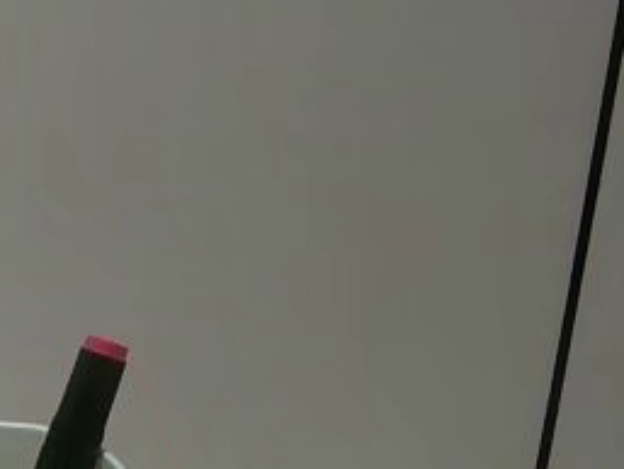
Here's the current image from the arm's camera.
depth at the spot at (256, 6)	35 centimeters.
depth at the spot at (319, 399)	39 centimeters.
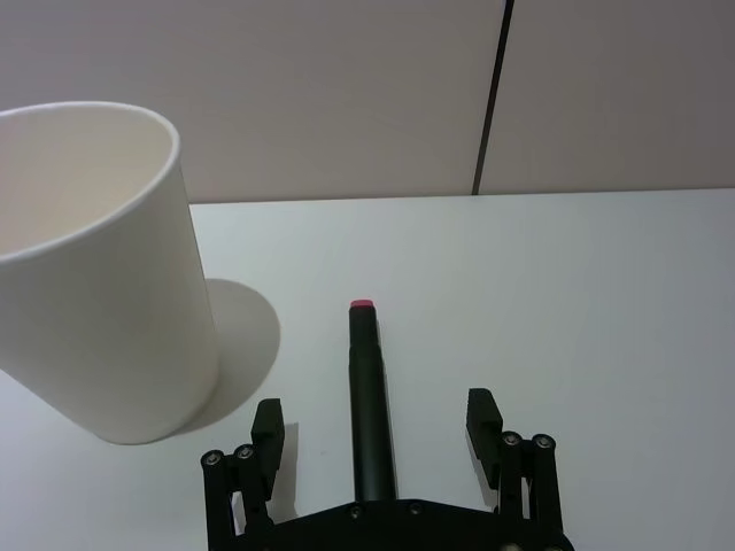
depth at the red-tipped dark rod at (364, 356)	20 centimeters.
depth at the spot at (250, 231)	29 centimeters.
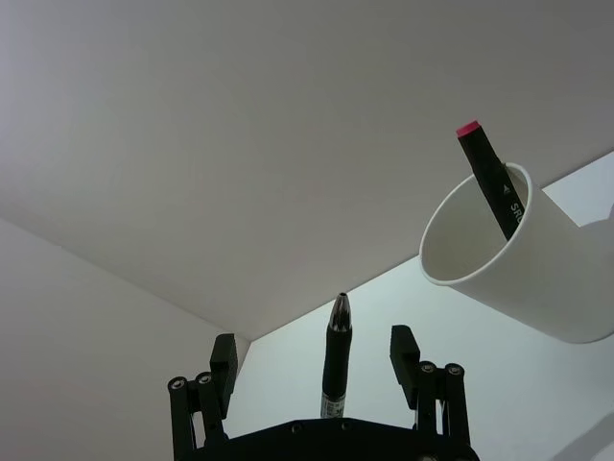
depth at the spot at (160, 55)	36 centimeters.
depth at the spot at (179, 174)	50 centimeters.
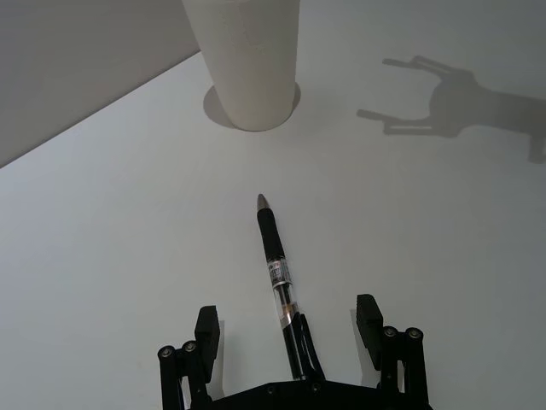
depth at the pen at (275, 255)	21 centimeters.
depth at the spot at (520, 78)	31 centimeters.
